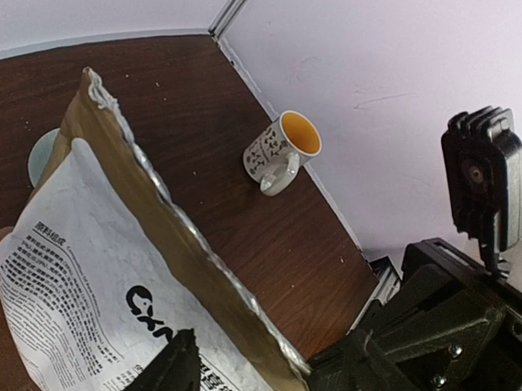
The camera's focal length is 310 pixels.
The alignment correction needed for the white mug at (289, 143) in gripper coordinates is 26 mm to the right and 48 mm down.
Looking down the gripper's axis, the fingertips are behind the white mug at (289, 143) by 391 mm.
